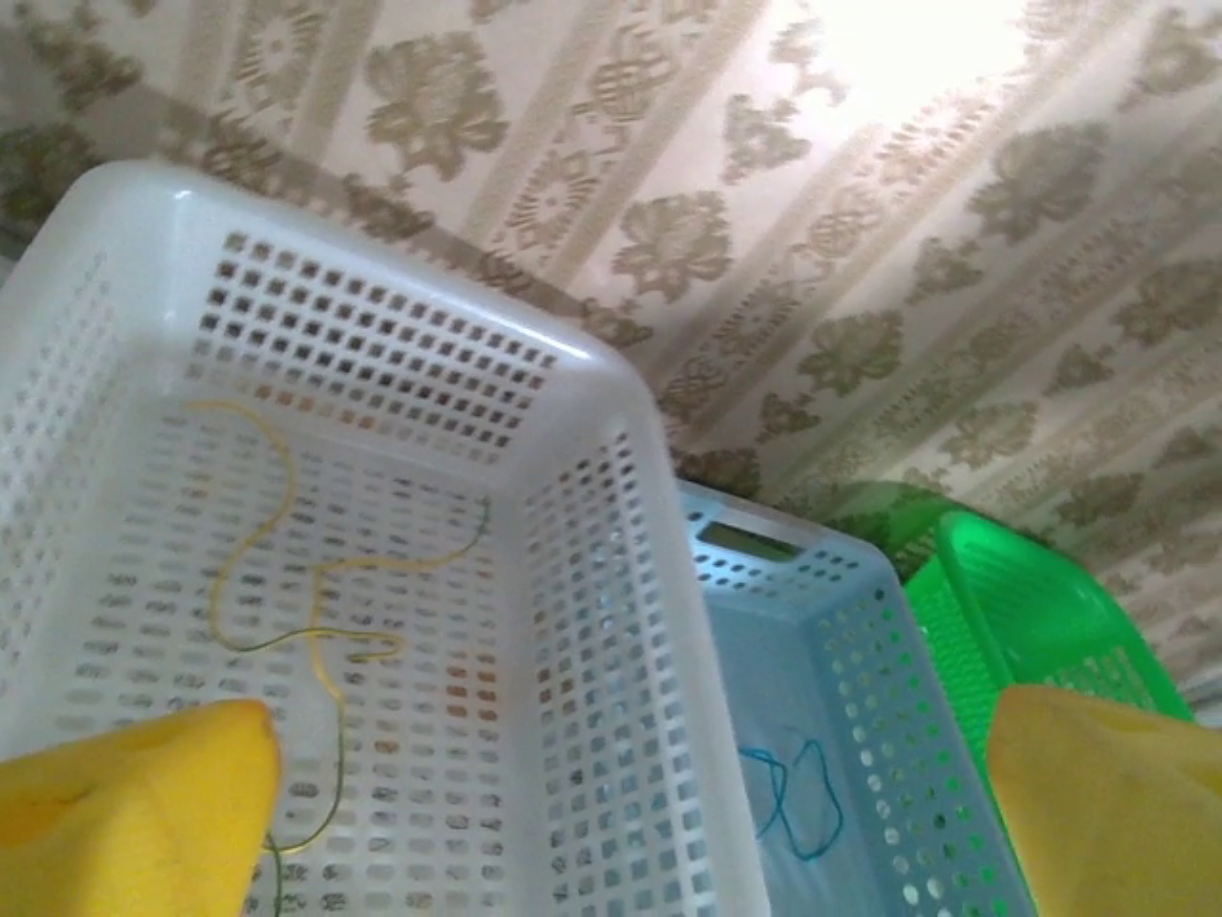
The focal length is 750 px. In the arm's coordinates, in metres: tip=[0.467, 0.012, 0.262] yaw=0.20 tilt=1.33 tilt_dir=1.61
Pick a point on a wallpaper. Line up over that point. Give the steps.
Wallpaper: at (917, 39)
Spot straight below the gripper: below the picture
Gap right in the picture ≈ 0.112 m
Gap up in the picture ≈ 0.333 m
Picture right, in the arm's axes = (cos(yaw), sin(yaw)) = (cos(0.20), sin(0.20)) = (0.980, 0.199)
Picture up, in the arm's axes = (-sin(yaw), cos(yaw)) = (-0.199, 0.980)
Move = gap right × picture right + gap up × picture up = 0.112 × (0.980, 0.199) + 0.333 × (-0.199, 0.980) = (0.043, 0.349) m
Goal = tip + move = (0.467, 0.012) + (0.043, 0.349) = (0.510, 0.361) m
Length of the move = √(0.043² + 0.349²) = 0.352 m
Lined up to begin with (within 0.02 m)? 0.352 ≥ 0.02, so no
